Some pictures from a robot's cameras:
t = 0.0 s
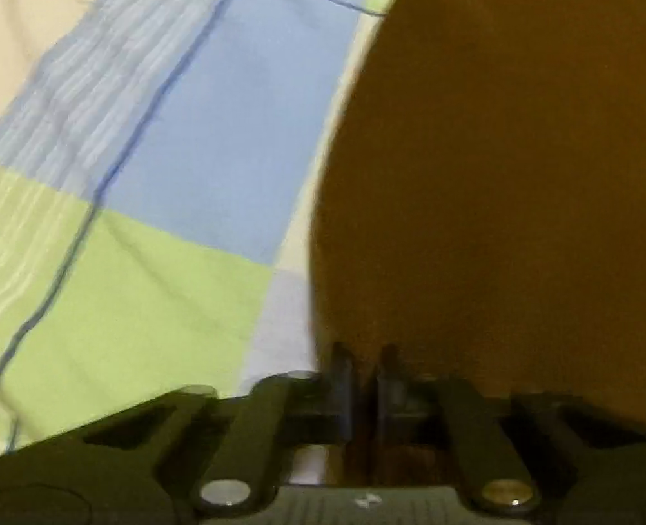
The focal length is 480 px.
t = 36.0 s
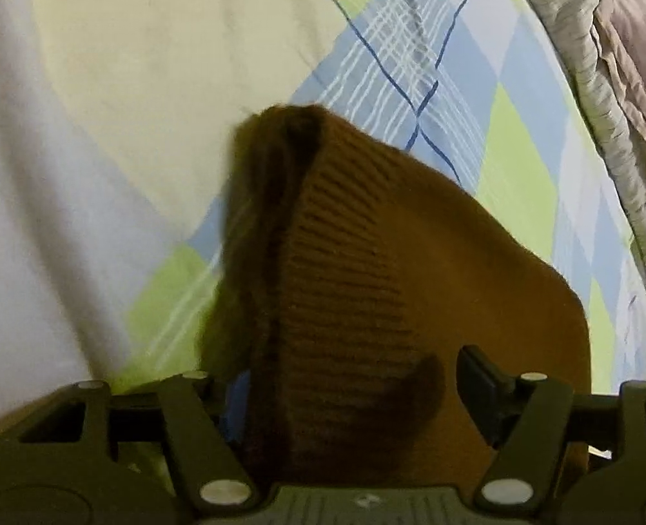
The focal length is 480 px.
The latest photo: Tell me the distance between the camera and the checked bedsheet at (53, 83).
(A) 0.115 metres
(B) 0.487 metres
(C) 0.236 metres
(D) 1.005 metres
(A)
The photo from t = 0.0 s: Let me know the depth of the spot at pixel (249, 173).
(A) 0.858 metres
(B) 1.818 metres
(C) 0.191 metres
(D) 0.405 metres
(C)
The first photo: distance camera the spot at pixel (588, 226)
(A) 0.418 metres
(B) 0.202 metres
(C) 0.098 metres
(B)
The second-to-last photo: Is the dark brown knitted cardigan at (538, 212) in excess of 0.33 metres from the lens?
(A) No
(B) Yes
(A)
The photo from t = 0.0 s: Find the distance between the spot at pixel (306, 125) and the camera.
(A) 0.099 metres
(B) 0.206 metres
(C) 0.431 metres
(B)
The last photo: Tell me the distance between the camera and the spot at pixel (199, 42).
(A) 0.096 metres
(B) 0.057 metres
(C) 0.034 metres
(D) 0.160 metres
(D)
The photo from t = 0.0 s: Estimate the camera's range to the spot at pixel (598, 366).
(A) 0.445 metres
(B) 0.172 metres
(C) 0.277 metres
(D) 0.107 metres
(B)
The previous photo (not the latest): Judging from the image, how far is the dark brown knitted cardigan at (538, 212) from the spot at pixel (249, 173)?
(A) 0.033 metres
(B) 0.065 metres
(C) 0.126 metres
(C)
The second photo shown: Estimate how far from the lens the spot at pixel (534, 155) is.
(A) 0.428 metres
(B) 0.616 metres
(A)
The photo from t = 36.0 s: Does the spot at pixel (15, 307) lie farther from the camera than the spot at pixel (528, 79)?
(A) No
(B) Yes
(A)
